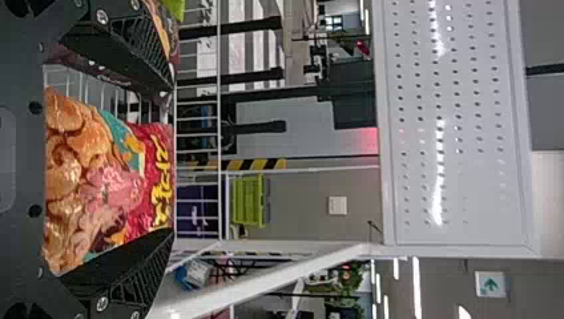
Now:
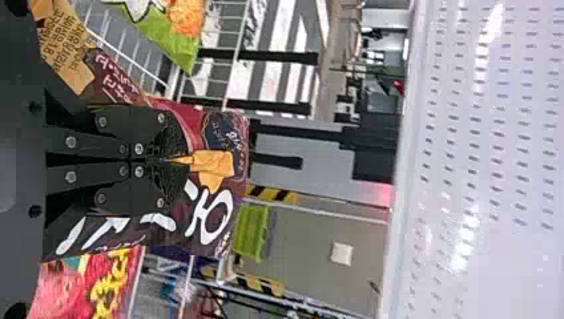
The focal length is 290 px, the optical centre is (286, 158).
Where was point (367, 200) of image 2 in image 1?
[353, 149]
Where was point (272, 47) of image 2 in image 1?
[231, 24]
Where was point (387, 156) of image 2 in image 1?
[365, 100]
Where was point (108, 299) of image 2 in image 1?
[163, 205]
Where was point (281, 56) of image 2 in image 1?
[242, 26]
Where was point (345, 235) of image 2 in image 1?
[338, 188]
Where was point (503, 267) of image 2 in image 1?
[470, 118]
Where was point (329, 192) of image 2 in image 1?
[315, 151]
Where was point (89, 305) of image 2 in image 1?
[152, 205]
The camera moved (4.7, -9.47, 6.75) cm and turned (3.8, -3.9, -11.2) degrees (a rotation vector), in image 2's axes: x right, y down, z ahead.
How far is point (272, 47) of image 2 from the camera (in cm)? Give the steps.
Match in image 1: (231, 24)
Lens distortion: small
Corrected for the turn = (231, 24) rotated by (-3.8, 3.9, 11.2) degrees = (277, 42)
Parallax in x = 277 - 272 = 5 px, too small to triangulate
Depth ≈ 325.7 cm
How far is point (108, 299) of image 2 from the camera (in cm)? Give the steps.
Match in image 1: (163, 205)
Lens distortion: small
Corrected for the turn = (163, 205) rotated by (-3.8, 3.9, 11.2) degrees = (176, 201)
Parallax in y = 201 - 299 = -98 px
Pixels from centre = 201 - 158 = 43 px
Depth = (focal length × move down - pixels from centre × move ahead) / parallax = (290 × (-9.47) - 43 × 6.75) / (-98) = (-2746.3 - 290.25) / (-98) = -3036.55 / (-98) = 31.0 cm
